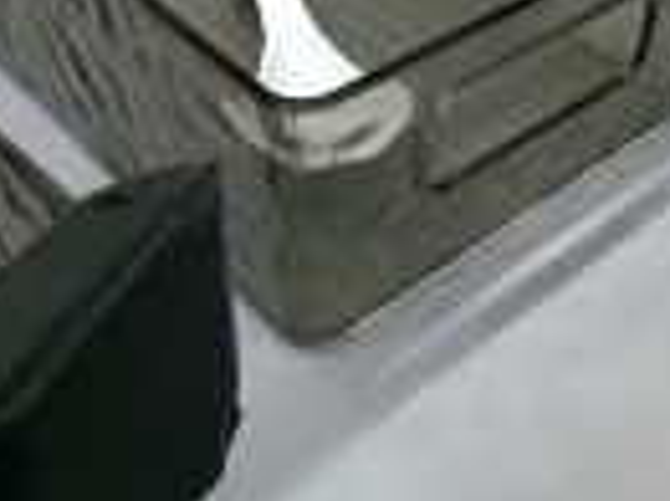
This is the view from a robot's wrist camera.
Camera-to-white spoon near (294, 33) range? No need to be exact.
34 cm
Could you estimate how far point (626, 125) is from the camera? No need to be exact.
31 cm
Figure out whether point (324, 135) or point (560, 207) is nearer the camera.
point (324, 135)
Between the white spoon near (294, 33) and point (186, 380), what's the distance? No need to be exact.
26 cm
